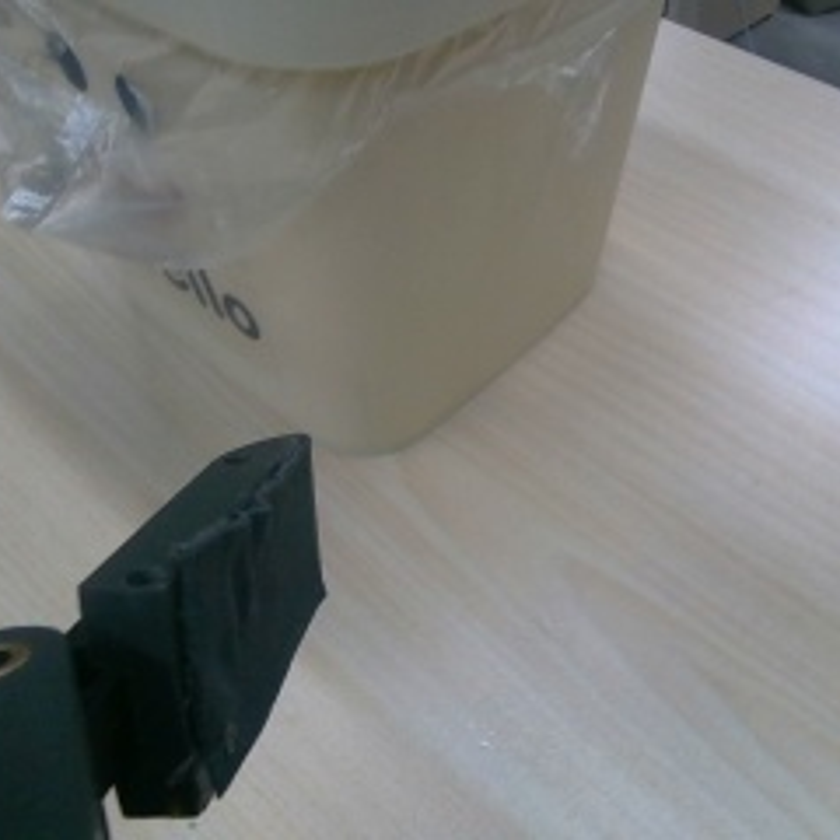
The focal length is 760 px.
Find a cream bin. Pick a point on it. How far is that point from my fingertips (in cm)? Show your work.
Where the fingertips would meet: pixel (580, 464), depth: about 11.2 cm
Cream bin: pixel (446, 264), depth: about 20.3 cm
Ahead = object depth - fingertip depth = 20.3 - 11.2 = 9.1 cm
Right of the fingertips: about -2.9 cm
Down from the fingertips: about -4.8 cm
Total distance = sqrt(ahead^2 + right^2 + down^2) = sqrt(9.1^2 + (-2.9)^2 + (-4.8)^2) = 10.7 cm
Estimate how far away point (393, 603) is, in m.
0.21
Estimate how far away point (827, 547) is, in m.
0.23
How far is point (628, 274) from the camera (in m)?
0.31
